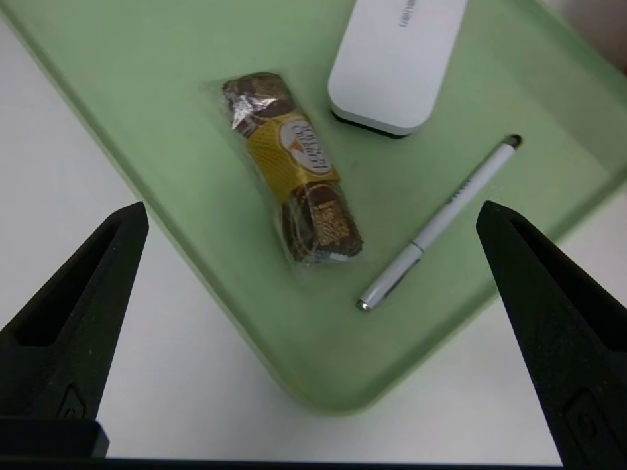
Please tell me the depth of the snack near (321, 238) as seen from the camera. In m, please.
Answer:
I'd estimate 0.221 metres.
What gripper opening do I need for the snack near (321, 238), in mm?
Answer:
Looks like 37 millimetres.
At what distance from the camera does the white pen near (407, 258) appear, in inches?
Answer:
The camera is 9.5 inches from the white pen near (407, 258).
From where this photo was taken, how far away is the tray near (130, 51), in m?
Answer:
Looks like 0.285 metres.
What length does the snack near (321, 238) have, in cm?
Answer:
About 11.4 centimetres.
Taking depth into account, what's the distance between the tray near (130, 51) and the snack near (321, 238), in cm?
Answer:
Roughly 18.4 centimetres in a straight line.
